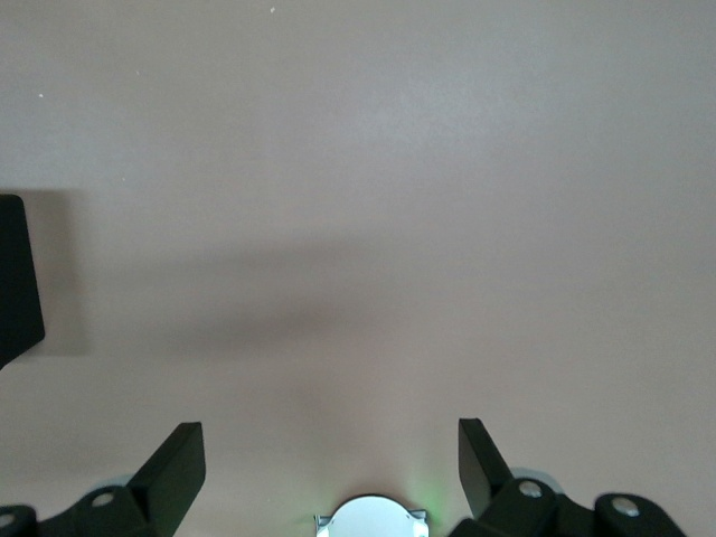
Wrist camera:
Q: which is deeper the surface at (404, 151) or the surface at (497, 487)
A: The surface at (404, 151).
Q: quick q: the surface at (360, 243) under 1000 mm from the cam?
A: Yes.
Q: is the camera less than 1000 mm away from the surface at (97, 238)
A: Yes.
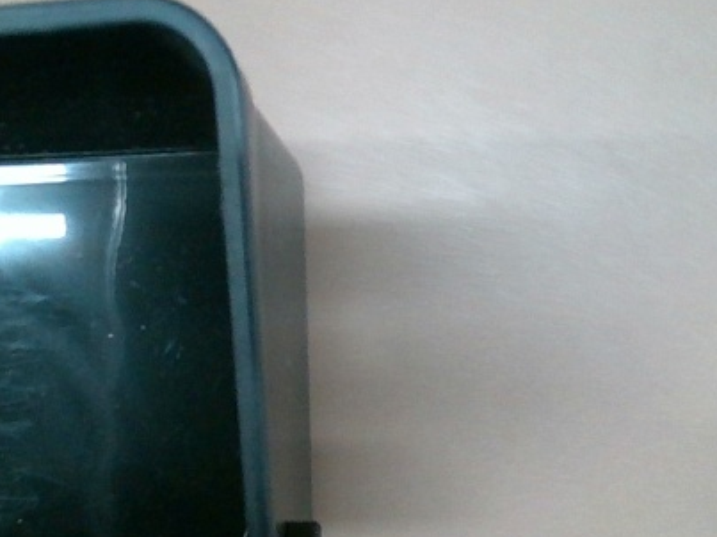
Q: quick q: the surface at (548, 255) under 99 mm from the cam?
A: No.
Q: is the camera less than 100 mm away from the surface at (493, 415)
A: No.
